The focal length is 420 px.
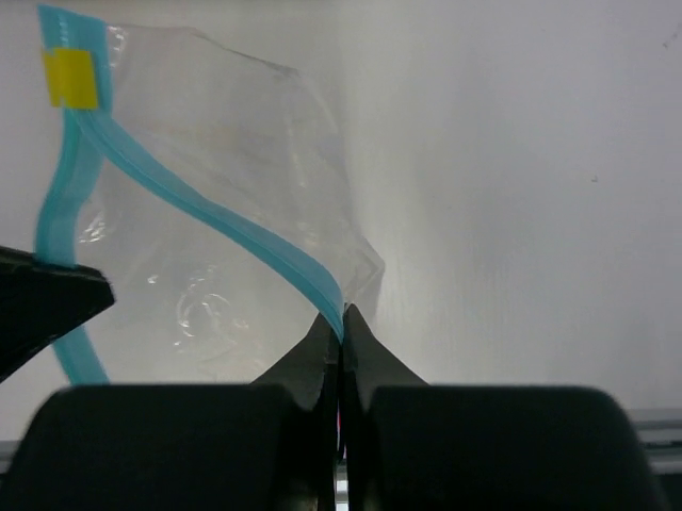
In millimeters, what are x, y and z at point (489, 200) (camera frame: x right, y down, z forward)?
(115, -47, 332)

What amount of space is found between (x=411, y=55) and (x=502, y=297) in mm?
207

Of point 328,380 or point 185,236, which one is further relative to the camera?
point 185,236

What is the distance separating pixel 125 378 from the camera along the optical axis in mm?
329

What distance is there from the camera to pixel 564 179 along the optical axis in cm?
33.2

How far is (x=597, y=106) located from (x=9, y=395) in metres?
0.529

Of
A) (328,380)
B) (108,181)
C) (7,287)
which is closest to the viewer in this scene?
(328,380)

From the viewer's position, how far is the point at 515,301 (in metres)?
0.333

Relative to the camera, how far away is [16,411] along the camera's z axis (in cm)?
33.5

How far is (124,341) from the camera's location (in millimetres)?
330

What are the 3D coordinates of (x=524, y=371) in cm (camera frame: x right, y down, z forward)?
(14.4, 8.9, 33.3)

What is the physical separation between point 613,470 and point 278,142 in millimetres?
326

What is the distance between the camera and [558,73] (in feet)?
1.089

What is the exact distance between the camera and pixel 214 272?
33.1 centimetres

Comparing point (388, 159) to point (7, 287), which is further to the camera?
point (388, 159)

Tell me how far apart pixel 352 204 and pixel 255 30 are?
0.161 m

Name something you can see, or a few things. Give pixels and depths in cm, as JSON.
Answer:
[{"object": "zip-top bag", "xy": [213, 137], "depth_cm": 32.9}]

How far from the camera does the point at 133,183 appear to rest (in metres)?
0.326
